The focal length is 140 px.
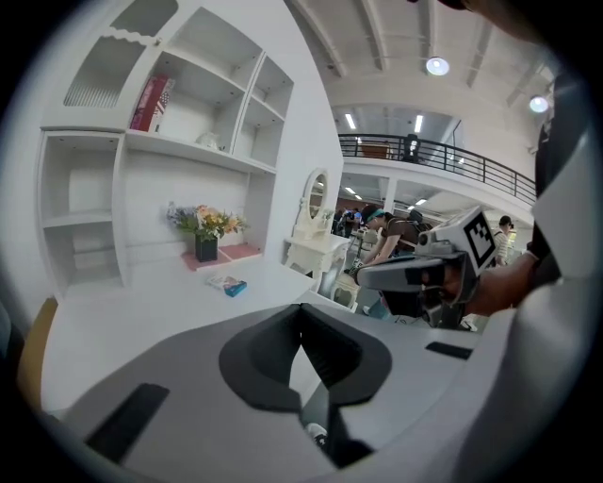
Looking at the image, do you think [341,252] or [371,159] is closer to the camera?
[341,252]

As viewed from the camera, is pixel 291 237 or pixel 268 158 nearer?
pixel 268 158

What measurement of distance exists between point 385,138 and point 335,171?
3136 millimetres

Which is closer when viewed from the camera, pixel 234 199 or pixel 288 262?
pixel 234 199

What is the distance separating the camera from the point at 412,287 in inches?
4.84

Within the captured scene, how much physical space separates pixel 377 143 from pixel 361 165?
0.990 meters

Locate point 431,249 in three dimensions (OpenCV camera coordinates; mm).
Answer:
(167, 14, 142)

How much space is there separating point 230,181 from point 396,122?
209.29 inches

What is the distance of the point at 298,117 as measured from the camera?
106.5cm

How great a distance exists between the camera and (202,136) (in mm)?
449

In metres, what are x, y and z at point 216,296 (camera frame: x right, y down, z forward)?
(-0.294, 0.205, 0.437)

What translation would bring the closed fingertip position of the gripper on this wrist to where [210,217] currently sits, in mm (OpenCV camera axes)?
(-354, -135, 386)

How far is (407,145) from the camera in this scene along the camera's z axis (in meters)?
3.094

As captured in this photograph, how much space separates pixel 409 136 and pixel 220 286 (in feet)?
17.390

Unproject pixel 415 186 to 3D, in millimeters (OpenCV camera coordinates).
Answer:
(3427, -1552, 3395)

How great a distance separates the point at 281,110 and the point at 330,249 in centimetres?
116.4

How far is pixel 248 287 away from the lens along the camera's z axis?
0.540 metres

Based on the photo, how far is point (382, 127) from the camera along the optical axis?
3.513 m

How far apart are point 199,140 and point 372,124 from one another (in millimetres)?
5301

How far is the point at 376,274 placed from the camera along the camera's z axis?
136 millimetres

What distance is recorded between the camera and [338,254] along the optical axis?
64.38 inches

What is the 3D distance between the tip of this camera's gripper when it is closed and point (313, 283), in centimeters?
59.5

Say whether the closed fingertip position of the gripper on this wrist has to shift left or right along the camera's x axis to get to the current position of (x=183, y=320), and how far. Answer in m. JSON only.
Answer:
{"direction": "left", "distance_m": 0.335}

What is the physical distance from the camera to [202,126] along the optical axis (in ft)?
1.729

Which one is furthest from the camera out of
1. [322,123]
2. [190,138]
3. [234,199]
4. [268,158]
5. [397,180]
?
[397,180]

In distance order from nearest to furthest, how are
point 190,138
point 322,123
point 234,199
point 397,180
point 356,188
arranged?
1. point 190,138
2. point 234,199
3. point 322,123
4. point 397,180
5. point 356,188

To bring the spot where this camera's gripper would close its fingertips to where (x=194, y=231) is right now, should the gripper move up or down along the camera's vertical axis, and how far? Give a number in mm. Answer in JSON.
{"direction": "up", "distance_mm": 86}
